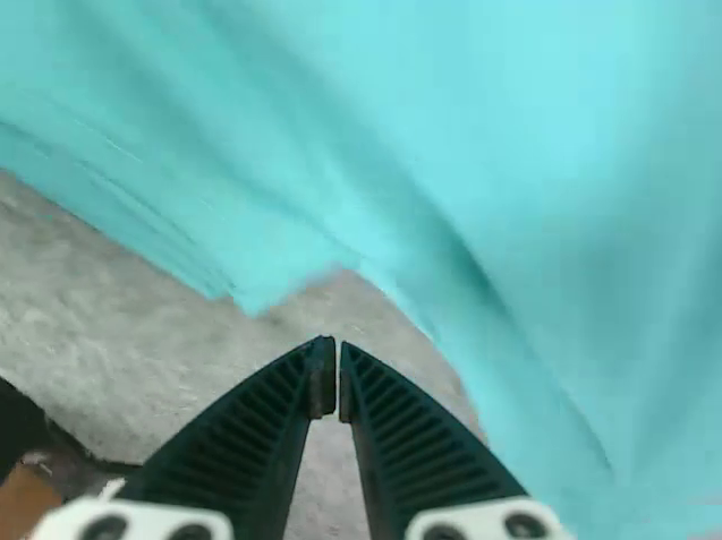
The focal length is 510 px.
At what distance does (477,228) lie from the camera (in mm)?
148

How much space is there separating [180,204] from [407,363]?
3.87 inches

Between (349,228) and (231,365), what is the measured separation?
0.270 ft

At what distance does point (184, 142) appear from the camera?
0.501ft

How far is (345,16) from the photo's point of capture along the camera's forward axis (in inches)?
4.98

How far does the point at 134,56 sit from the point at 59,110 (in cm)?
3.1

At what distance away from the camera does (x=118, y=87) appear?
145mm

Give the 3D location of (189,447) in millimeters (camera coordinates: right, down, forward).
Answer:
(-30, 31, 90)

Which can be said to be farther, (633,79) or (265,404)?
(633,79)

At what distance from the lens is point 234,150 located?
0.15 meters

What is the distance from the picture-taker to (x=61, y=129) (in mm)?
153

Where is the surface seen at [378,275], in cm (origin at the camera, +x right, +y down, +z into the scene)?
(0.6, 0.2, 16.8)

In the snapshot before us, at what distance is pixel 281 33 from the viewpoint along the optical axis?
0.428 ft

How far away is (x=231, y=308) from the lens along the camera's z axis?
0.19 m

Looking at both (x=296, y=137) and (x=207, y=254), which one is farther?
(x=207, y=254)

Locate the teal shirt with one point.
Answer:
(474, 168)

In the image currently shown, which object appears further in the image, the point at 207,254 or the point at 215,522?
the point at 207,254
